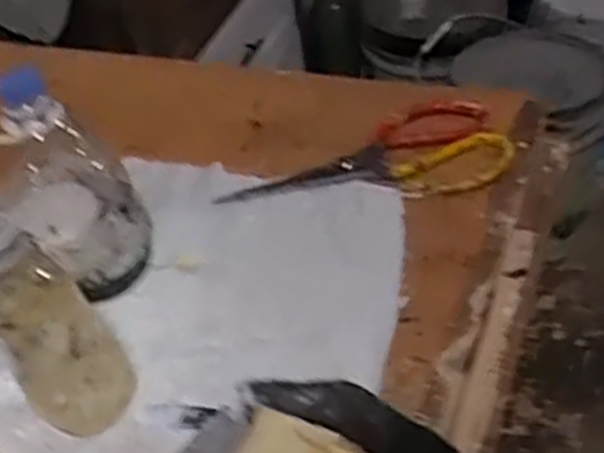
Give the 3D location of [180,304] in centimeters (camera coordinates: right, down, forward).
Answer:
(-8.7, 5.6, 64.8)

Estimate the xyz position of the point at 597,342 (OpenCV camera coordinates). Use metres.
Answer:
(0.544, 0.214, 1.643)

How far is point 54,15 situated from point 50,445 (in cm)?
107.0

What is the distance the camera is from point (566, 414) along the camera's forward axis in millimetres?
1534

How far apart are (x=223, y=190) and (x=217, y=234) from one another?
5.2cm

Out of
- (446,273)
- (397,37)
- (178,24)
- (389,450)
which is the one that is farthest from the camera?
(397,37)

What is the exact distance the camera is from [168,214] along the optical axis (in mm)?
733

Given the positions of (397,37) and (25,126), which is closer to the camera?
(25,126)

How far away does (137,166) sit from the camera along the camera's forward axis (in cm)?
80.1

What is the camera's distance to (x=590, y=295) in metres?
1.697

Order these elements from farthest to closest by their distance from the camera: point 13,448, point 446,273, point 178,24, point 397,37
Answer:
point 397,37 → point 178,24 → point 446,273 → point 13,448

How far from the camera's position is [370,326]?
63.1 cm

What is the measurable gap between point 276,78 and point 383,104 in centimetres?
10.5

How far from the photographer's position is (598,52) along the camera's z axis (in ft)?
5.564

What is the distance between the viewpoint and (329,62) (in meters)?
2.181

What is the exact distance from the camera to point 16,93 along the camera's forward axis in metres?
0.610

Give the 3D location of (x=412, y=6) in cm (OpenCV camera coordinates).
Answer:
(24.1, -48.0, 199.0)

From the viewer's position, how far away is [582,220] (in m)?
1.669

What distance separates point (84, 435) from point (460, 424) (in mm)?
238

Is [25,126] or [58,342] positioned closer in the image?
[58,342]

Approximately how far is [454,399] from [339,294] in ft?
0.418

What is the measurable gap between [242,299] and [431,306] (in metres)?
0.133
